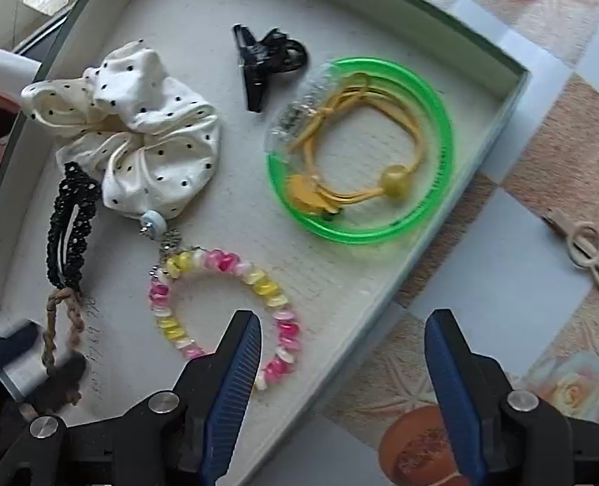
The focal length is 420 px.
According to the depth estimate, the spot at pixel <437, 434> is 7.0 in from the camera.
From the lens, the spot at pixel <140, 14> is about 8.0 in away.
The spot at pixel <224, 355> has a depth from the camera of 3.8 in.
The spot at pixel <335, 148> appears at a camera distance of 7.0 in.
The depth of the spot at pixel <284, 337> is 7.3 in.
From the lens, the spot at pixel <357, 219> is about 7.0 in away.
